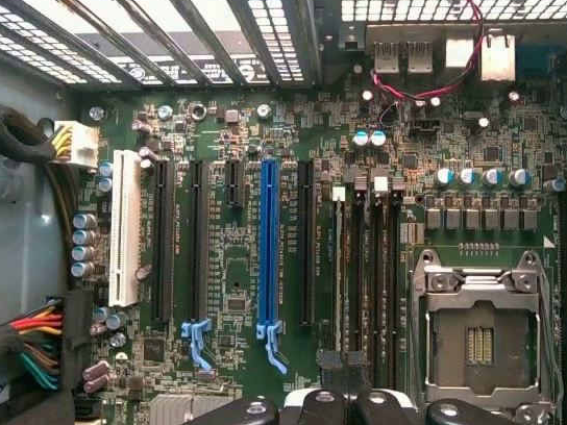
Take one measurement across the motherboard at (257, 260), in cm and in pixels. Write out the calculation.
True size ≈ 26.8 cm
Edge pixels: (87, 266), (557, 250)
Size in the image = √((557 − 87)² + (266 − 250)²) = 470 px
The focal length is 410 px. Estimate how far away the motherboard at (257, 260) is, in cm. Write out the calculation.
Distance from the camera = focal length × true size / size in the image = 410 × 26.8 / 470 = 23.4 cm
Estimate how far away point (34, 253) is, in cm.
21.8
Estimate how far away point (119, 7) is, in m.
0.15
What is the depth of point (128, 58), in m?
0.20
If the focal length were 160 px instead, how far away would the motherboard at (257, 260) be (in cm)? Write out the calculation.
Distance from the camera = focal length × true size / size in the image = 160 × 26.8 / 470 = 9.1 cm
